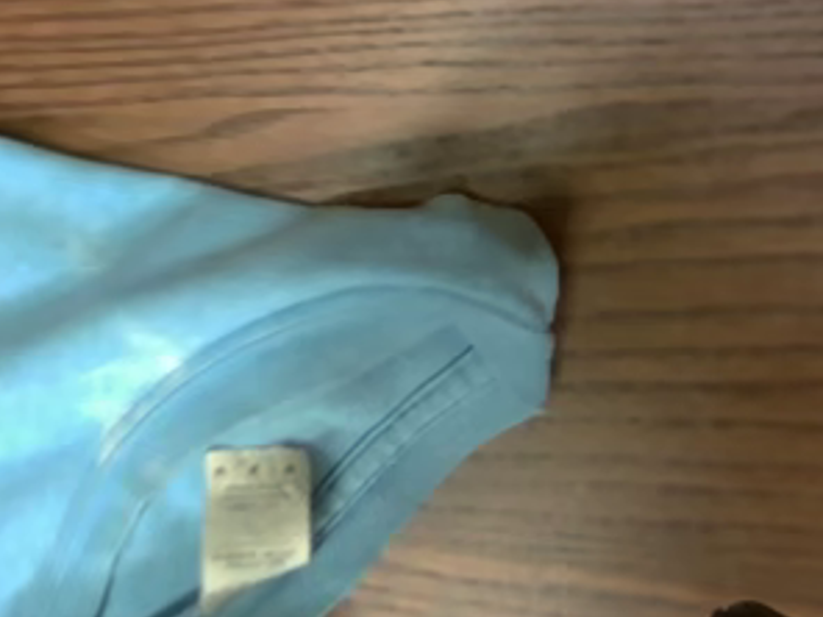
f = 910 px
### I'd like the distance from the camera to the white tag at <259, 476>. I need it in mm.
It's 229 millimeters away.

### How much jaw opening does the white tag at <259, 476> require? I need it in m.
Somewhere near 0.028 meters.

